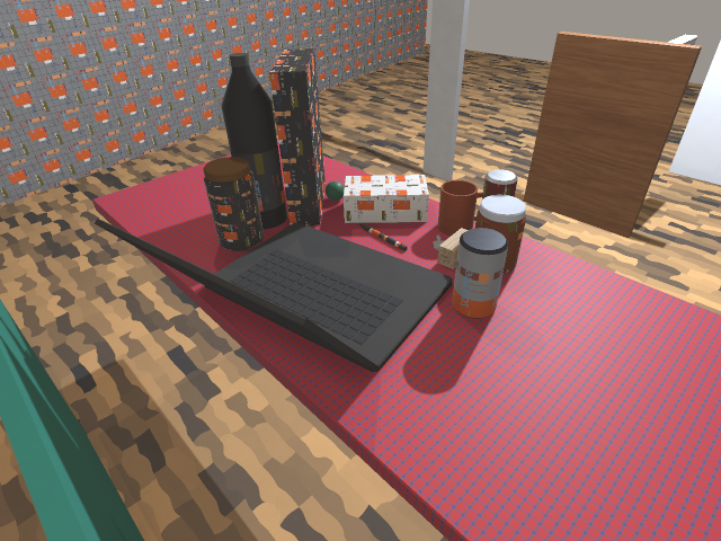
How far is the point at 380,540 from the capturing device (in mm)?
1034

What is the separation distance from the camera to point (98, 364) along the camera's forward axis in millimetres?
1492

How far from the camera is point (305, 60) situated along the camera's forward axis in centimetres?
81.2

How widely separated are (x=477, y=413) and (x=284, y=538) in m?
0.73

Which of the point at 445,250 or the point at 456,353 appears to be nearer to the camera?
the point at 456,353

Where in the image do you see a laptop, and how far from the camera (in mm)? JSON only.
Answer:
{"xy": [322, 290], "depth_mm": 725}

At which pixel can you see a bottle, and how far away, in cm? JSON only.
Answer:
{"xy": [255, 138], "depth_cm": 80.2}

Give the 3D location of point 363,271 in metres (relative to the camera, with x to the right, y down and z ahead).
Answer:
(0.005, 0.001, 0.765)

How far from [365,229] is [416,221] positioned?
0.11 metres

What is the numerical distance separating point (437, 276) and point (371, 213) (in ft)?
0.74

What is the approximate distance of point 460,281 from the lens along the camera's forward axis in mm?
657

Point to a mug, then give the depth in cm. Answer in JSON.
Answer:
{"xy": [457, 206], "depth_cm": 83.0}

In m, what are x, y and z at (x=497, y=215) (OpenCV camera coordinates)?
(0.210, -0.084, 0.703)

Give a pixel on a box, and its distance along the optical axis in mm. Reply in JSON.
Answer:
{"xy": [385, 198], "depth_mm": 884}

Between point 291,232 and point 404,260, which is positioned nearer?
point 404,260

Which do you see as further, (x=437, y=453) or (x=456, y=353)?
(x=456, y=353)

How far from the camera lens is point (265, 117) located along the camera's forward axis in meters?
0.80

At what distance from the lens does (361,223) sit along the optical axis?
91.5cm

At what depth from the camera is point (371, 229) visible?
878 millimetres

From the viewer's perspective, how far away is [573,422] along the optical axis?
53.3cm

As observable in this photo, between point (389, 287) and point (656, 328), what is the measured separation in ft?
1.27
